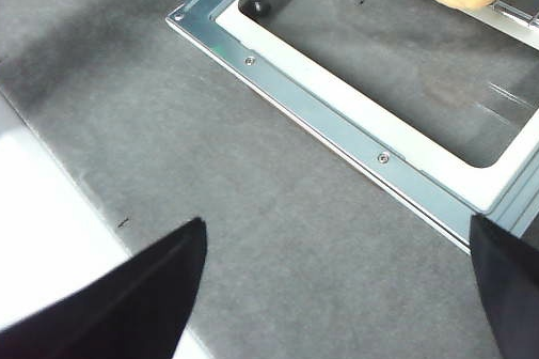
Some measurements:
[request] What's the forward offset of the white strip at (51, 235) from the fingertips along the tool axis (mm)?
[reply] 188 mm more.
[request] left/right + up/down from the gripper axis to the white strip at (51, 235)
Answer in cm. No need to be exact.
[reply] The sideways and vertical offset from the gripper's axis to the white strip at (51, 235) is 20 cm left and 13 cm down.
